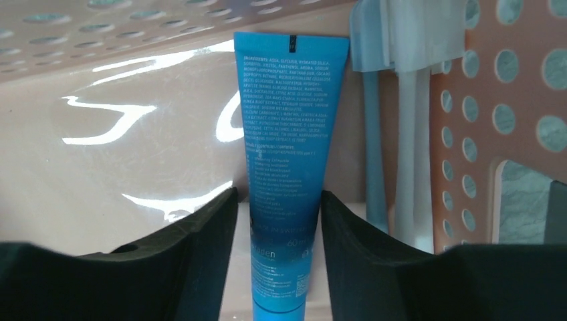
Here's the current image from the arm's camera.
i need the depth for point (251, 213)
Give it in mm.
About 133 mm
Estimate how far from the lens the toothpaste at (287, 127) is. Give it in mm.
About 118 mm
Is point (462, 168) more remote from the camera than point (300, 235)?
Nope
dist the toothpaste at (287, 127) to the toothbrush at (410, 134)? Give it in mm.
About 47 mm
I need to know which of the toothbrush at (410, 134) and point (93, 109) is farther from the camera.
Point (93, 109)
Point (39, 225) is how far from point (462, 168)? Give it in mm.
About 221 mm
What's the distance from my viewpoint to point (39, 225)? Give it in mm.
About 167 mm
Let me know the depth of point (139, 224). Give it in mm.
About 163 mm
